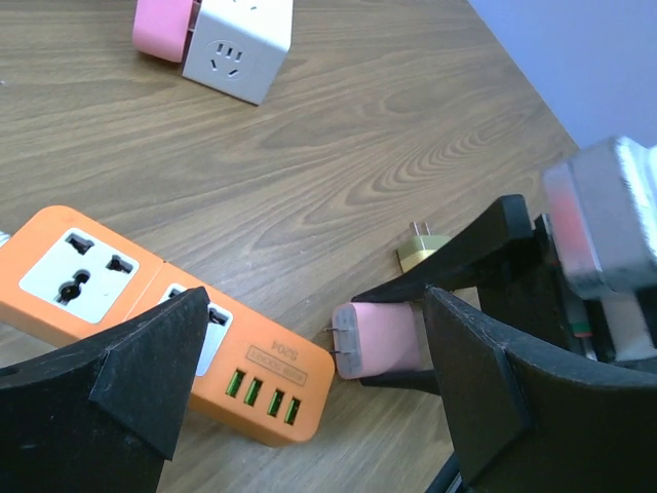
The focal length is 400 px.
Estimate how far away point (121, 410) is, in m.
0.09
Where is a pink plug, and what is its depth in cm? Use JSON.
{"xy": [375, 338], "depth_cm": 22.3}
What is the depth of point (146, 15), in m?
0.24
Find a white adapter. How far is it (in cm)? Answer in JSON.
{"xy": [240, 41], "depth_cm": 25.8}
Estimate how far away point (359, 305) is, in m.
0.23
